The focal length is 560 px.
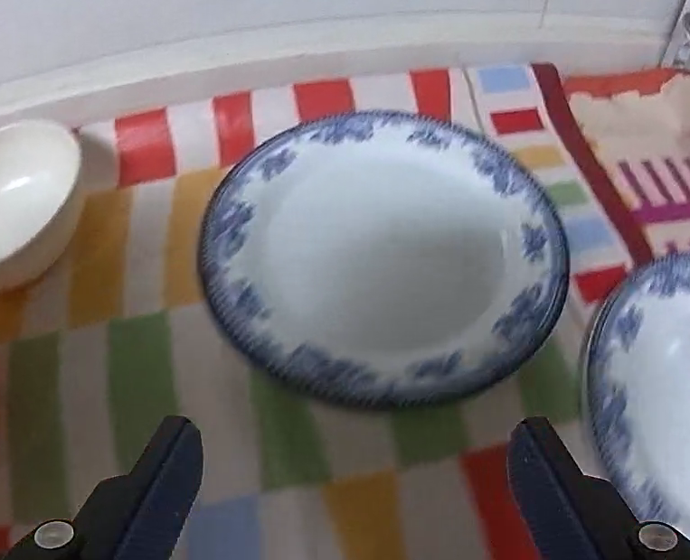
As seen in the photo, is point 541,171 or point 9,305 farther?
point 541,171

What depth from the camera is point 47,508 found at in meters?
0.24

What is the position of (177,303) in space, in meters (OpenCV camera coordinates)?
(-0.096, 0.013, 0.312)

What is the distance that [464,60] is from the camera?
405 mm

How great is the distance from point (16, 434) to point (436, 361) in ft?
0.77

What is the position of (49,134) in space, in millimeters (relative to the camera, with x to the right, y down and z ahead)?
(-199, -97, 328)

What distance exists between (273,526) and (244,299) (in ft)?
0.41

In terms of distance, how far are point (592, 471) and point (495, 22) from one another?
335mm

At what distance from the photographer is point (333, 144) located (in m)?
0.37

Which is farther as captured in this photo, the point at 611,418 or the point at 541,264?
the point at 541,264

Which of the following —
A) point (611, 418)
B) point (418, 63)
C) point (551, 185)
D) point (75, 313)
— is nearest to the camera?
point (611, 418)

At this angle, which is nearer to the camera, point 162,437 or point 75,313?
point 162,437

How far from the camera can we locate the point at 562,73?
0.42 meters

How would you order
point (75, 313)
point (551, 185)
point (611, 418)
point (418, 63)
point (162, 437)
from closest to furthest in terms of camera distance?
1. point (162, 437)
2. point (611, 418)
3. point (75, 313)
4. point (551, 185)
5. point (418, 63)

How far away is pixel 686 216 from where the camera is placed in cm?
35.2

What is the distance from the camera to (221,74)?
1.249ft

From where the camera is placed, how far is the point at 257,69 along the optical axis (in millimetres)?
383

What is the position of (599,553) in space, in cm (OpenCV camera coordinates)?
(3.7, 4.0, 6.9)

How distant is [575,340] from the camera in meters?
0.30

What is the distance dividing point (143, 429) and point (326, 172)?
20.0 cm

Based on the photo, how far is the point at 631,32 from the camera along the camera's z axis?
414mm

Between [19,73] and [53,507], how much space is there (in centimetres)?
31.2

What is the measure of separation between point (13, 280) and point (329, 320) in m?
0.19
